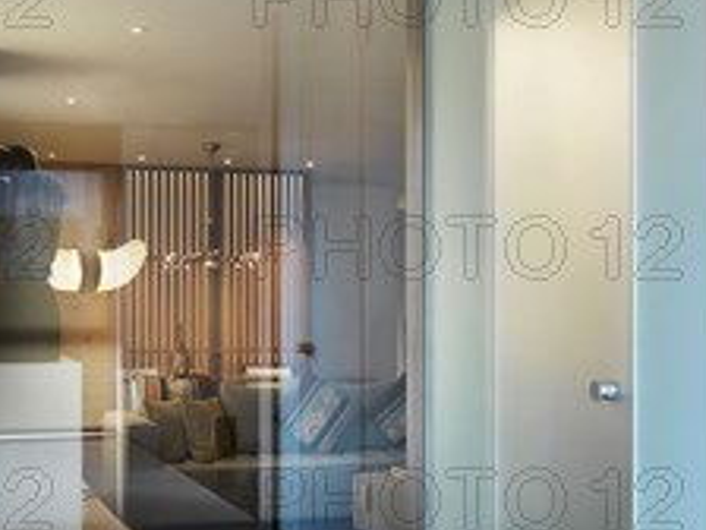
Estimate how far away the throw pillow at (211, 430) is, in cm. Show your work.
Opposite edges: (208, 397), (208, 464)
True span ≈ 24.7 cm
Span in the image = 464 − 397 = 67 px
Focal length ≈ 1190 px
Distance = focal length × true span ÷ span in the image = 1190 × 24.7 ÷ 67 = 438.7 cm
